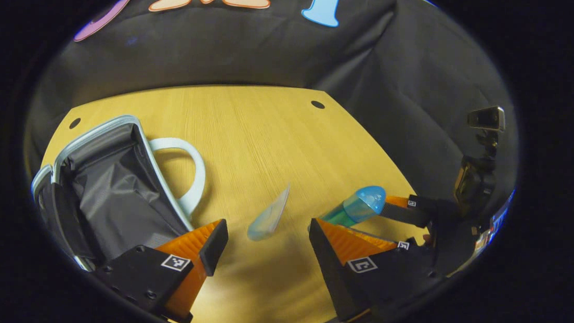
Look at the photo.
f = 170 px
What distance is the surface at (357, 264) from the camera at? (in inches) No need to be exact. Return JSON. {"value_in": 3}
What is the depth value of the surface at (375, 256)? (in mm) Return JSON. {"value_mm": 74}
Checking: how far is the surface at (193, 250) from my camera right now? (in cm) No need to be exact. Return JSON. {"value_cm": 8}
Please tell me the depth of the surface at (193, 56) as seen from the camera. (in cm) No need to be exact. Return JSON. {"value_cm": 32}
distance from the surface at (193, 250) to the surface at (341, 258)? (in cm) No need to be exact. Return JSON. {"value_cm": 9}
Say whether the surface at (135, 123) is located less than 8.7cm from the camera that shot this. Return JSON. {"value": false}
